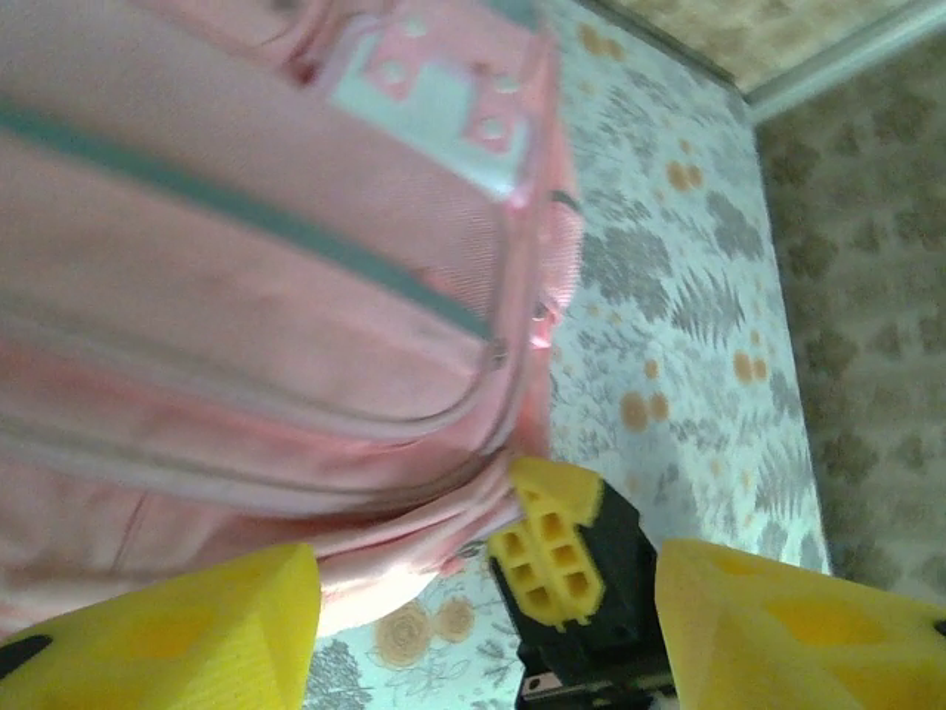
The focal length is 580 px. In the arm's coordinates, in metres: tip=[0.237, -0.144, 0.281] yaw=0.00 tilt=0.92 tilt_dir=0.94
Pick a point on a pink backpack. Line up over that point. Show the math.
Pink backpack: at (252, 266)
Where the gripper would land: (254, 535)
Gap right in the image ~ -0.009 m
Gap up in the image ~ 0.093 m
Image right, in the arm's axes = (cos(yaw), sin(yaw)) = (cos(0.00), sin(0.00)) = (1.000, 0.000)
Image up, in the arm's axes = (-sin(yaw), cos(yaw)) = (0.000, 1.000)
Move = gap right * image right + gap up * image up = -0.009 * (1.000, 0.000) + 0.093 * (0.000, 1.000) = (-0.009, 0.093) m
New position = tip + move = (0.237, -0.144) + (-0.009, 0.093) = (0.228, -0.051) m
Distance to move = sqrt((-0.009)**2 + 0.093**2) = 0.093 m
Lined up already (within 0.02 m)? 0.093 >= 0.02, so no
